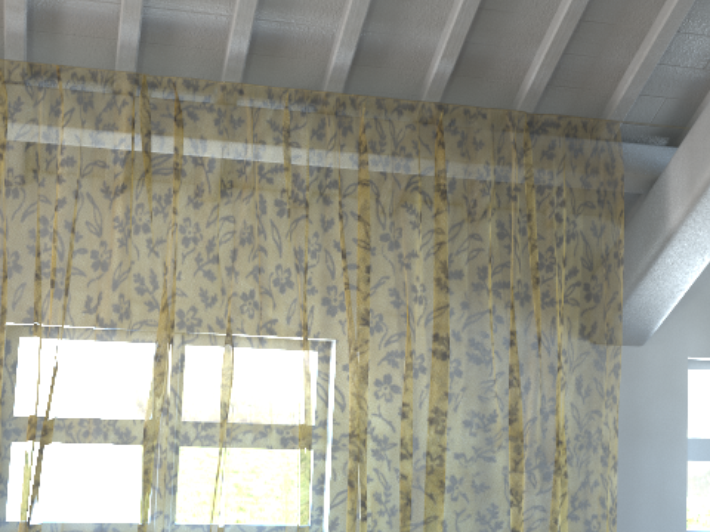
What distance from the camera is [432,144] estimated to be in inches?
443

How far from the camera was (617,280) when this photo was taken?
1127 centimetres

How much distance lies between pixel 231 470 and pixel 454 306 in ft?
7.63

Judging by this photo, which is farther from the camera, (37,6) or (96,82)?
(96,82)

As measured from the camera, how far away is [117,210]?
1117 cm

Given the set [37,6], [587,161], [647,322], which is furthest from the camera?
[587,161]

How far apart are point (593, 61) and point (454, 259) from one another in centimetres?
588

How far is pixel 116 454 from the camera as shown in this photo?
1077cm

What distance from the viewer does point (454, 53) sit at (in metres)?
5.36

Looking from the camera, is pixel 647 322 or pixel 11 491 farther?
pixel 11 491

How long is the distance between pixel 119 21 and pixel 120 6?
0.28 feet

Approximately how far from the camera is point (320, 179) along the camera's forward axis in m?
11.5

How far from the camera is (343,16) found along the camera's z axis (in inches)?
204

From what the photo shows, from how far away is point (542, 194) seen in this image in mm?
11528

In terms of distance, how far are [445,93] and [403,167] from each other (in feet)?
17.9

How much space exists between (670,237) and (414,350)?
4896 mm

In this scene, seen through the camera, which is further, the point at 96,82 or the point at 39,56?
the point at 96,82

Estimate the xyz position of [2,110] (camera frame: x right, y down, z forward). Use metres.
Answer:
(-4.18, -1.86, 15.84)

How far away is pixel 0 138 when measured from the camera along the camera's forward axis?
15.3m

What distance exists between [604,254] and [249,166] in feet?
10.4

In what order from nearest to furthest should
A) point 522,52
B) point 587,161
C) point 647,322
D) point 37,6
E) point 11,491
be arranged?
point 37,6 → point 522,52 → point 647,322 → point 11,491 → point 587,161

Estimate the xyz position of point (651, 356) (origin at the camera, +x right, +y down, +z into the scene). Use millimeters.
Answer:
(1490, 457, 6523)

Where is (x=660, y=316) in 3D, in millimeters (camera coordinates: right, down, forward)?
(1477, 247, 6273)
